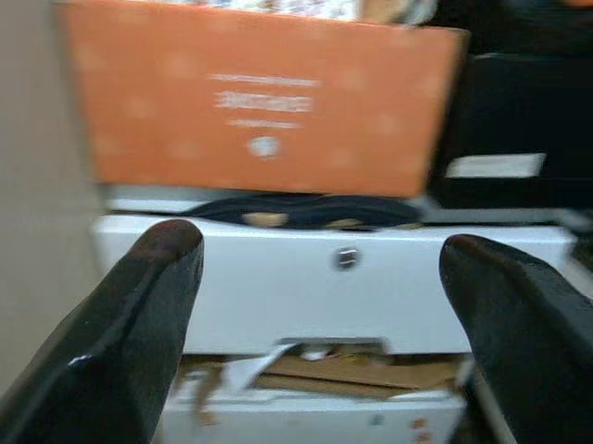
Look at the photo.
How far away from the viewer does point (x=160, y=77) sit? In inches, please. 12.3 in
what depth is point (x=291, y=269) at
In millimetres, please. 393 mm
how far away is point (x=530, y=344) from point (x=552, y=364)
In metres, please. 0.005 m
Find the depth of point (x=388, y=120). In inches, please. 13.1 in
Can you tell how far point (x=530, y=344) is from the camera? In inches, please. 2.6 in
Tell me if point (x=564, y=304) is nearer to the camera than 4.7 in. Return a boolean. True
